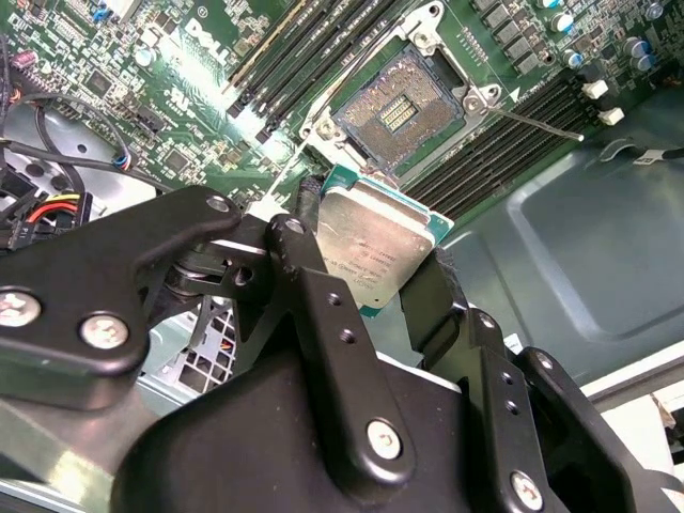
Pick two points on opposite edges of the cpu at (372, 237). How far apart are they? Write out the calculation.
Real size: about 4.4 cm
Opposite edges: (321, 192), (413, 272)
Apparent size = sqrt((413 - 321)^2 + (272 - 192)^2) = 122 px
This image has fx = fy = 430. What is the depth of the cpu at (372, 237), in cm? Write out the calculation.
Depth = focal length * real size / apparent size = 430 * 4.4 / 122 = 15.5 cm
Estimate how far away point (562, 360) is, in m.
0.181
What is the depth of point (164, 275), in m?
0.096
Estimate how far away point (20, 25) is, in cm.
22.3
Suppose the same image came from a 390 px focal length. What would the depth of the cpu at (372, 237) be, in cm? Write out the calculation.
Depth = focal length * real size / apparent size = 390 * 4.4 / 122 = 14.1 cm
